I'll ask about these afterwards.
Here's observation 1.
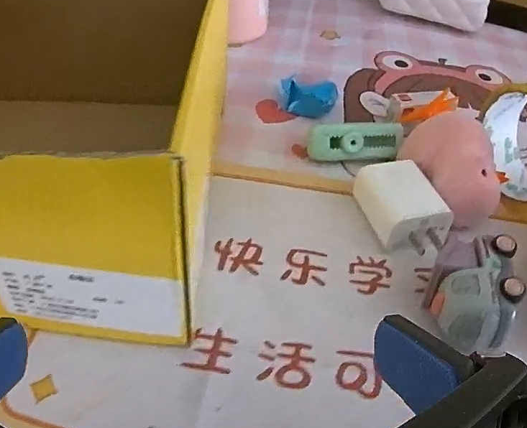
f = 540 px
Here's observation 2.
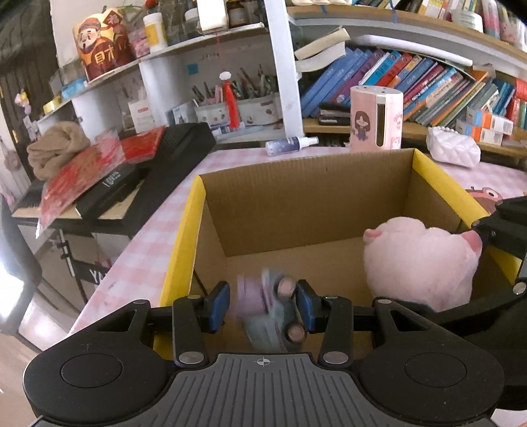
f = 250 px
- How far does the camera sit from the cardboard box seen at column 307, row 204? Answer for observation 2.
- 10 inches
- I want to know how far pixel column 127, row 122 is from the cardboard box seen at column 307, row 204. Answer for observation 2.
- 34 inches
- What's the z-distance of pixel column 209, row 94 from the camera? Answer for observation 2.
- 27 inches
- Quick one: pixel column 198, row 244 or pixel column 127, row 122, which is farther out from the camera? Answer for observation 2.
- pixel column 127, row 122
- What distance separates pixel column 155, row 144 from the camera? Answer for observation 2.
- 21 inches
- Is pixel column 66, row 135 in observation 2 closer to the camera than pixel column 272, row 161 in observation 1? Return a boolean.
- false
